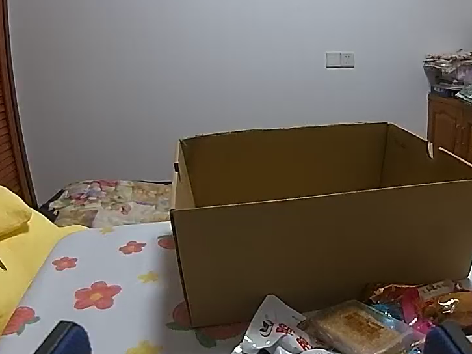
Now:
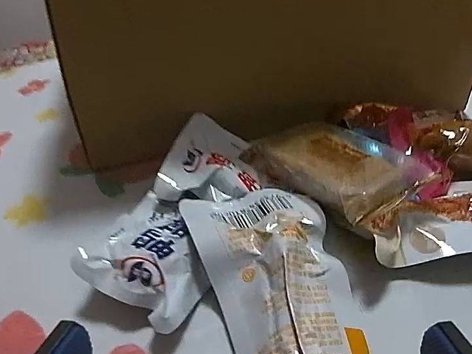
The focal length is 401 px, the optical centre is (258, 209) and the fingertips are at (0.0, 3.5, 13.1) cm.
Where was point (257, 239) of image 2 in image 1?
out of view
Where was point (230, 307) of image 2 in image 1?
out of view
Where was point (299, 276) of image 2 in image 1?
out of view
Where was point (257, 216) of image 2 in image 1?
out of view
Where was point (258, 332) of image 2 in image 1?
out of view
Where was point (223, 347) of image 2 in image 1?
out of view
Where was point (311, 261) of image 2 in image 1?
out of view
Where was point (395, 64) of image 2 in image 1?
[412, 251]
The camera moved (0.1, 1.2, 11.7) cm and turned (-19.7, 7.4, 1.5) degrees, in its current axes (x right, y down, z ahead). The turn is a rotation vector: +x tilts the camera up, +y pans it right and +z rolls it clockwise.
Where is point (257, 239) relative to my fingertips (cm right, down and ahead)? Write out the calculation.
In image 1: out of view, so can't triangulate
Depth ~ 17.6 cm
Right of the camera = (x - centre x) * depth / focal length = (257 - 258) * 17.6 / 401 = 0.0 cm
Down from the camera = (y - centre y) * depth / focal length = (239 - 209) * 17.6 / 401 = 1.3 cm
Offset = (right, down, depth) - fingertips = (0.0, 1.3, 17.6) - (0.0, 3.5, 13.1) = (0.0, -2.2, 4.5) cm
Would closing now pinch that exact spot? no
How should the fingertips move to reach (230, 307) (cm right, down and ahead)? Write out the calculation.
In image 1: out of view, so can't triangulate
Depth ~ 16.8 cm
Right of the camera = (x - centre x) * depth / focal length = (230 - 258) * 16.8 / 401 = -1.2 cm
Down from the camera = (y - centre y) * depth / focal length = (307 - 209) * 16.8 / 401 = 4.1 cm
Offset = (right, down, depth) - fingertips = (-1.2, 4.1, 16.8) - (0.0, 3.5, 13.1) = (-1.2, 0.6, 3.7) cm
Would closing now pinch that exact spot? no
